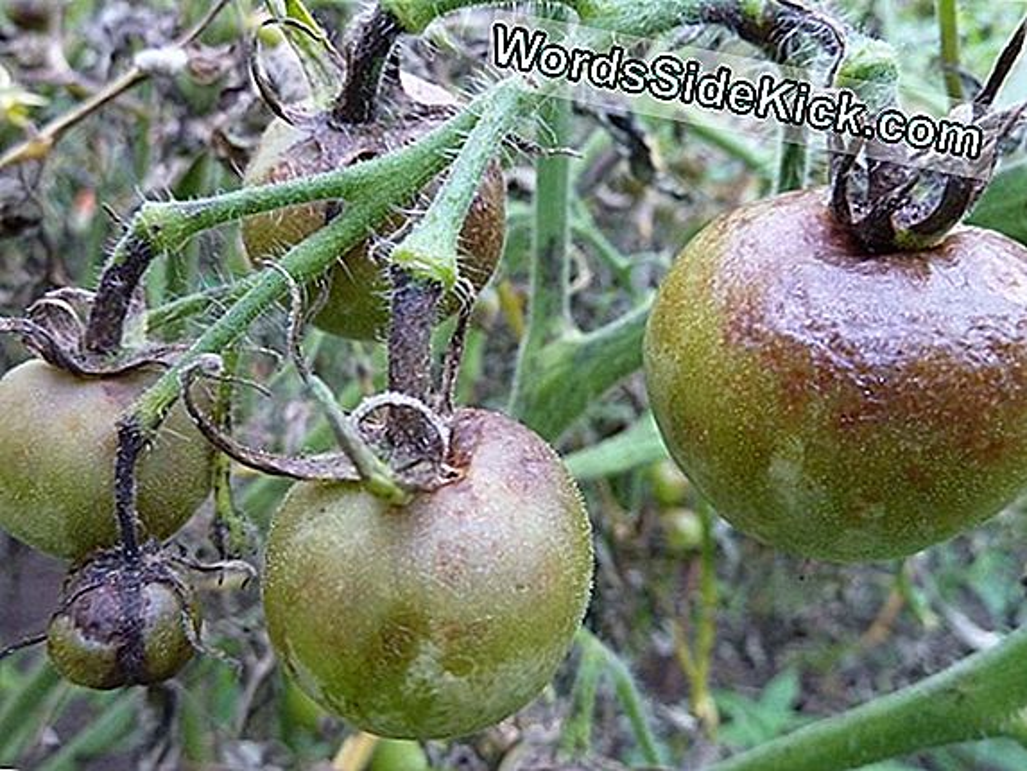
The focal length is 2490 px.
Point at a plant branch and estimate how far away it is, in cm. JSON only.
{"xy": [237, 207], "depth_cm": 37.6}
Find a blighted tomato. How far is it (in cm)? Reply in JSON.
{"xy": [432, 587], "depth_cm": 35.1}
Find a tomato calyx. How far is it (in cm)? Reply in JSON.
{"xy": [341, 467], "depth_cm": 35.9}
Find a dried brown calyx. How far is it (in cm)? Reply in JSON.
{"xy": [914, 178], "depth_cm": 36.7}
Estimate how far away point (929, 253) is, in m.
0.369
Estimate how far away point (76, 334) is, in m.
0.398
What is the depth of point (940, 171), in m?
0.365
